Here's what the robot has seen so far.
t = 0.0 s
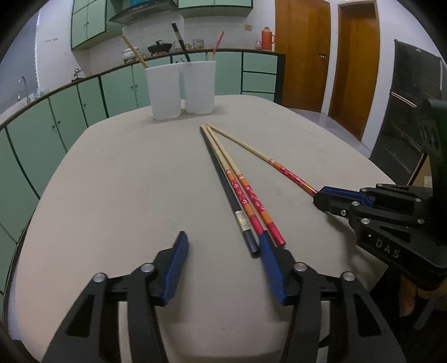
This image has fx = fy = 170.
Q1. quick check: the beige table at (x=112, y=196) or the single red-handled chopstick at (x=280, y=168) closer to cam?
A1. beige table

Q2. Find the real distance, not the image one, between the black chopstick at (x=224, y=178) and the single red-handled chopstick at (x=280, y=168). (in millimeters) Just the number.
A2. 70

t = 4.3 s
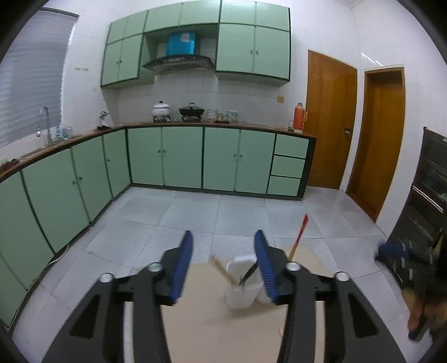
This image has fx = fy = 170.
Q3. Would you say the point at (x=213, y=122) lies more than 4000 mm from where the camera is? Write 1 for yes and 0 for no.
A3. 0

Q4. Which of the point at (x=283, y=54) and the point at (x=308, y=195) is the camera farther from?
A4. point at (x=308, y=195)

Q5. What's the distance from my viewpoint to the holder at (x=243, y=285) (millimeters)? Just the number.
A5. 295

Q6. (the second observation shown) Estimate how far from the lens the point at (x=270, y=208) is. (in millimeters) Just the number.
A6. 1772

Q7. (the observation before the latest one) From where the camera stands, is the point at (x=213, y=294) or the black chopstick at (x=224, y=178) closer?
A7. point at (x=213, y=294)

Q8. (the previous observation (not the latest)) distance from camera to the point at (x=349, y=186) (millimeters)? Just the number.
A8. 178

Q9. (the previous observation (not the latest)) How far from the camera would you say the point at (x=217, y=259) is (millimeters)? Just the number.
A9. 118

